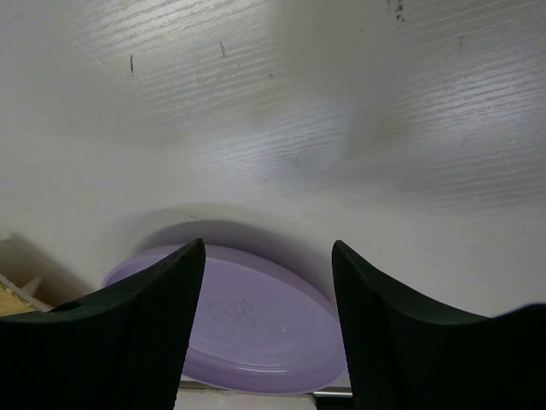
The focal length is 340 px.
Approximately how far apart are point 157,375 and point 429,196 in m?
0.147

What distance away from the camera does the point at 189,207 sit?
209 millimetres

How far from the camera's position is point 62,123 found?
0.184 m

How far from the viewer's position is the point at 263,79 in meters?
0.149

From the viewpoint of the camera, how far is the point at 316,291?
217 mm

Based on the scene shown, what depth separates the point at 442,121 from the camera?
147 mm

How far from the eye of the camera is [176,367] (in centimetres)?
10.8

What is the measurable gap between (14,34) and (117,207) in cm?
10.7

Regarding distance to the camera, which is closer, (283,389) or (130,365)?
(130,365)

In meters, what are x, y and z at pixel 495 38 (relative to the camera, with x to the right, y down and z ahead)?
(0.080, -0.061, 0.123)

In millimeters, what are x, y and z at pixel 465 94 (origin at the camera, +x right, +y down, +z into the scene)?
(77, -45, 138)

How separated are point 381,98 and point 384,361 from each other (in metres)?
0.110

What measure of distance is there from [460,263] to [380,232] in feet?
0.174

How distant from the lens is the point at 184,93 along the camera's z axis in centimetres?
16.0

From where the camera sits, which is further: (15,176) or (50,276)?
(50,276)

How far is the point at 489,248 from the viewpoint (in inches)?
7.39

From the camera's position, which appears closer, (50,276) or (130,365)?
(130,365)

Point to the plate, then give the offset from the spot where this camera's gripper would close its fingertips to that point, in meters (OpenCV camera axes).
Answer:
[248,325], offset (-0.021, 0.085, 0.135)
